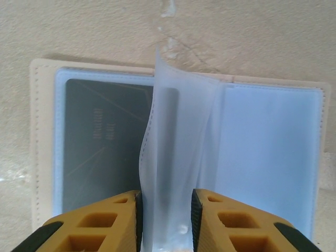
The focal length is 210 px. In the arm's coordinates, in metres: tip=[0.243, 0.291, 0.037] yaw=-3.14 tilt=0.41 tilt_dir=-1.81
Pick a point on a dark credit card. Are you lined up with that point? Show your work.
Dark credit card: pixel (100, 152)
Spot straight below the gripper: (165, 187)
Gap right in the picture ~ -0.035 m
Gap up in the picture ~ 0.018 m
Picture right, in the arm's axes = (cos(yaw), sin(yaw)) = (cos(-3.14), sin(-3.14)) = (-1.000, -0.002)
Picture up, in the arm's axes = (-sin(yaw), cos(yaw)) = (0.002, -1.000)
Move = gap right * picture right + gap up * picture up = -0.035 * (-1.000, -0.002) + 0.018 * (0.002, -1.000) = (0.035, -0.018) m
Target = tip + move = (0.243, 0.291) + (0.035, -0.018) = (0.278, 0.273) m
Length of the move = sqrt(0.035**2 + (-0.018)**2) = 0.039 m
Lined up (within 0.02 m)? 0.039 >= 0.02, so no
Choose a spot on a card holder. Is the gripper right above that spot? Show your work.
Card holder: pixel (262, 158)
Spot straight below the gripper: (165, 187)
Gap right in the picture ~ 0.058 m
Gap up in the picture ~ 0.013 m
Picture right, in the arm's axes = (cos(yaw), sin(yaw)) = (cos(-3.14), sin(-3.14)) = (-1.000, -0.002)
Picture up, in the arm's axes = (-sin(yaw), cos(yaw)) = (0.002, -1.000)
Move = gap right * picture right + gap up * picture up = 0.058 * (-1.000, -0.002) + 0.013 * (0.002, -1.000) = (-0.058, -0.013) m
Target = tip + move = (0.243, 0.291) + (-0.058, -0.013) = (0.185, 0.278) m
Length of the move = sqrt((-0.058)**2 + (-0.013)**2) = 0.059 m
Lined up (within 0.02 m)? 0.059 >= 0.02, so no
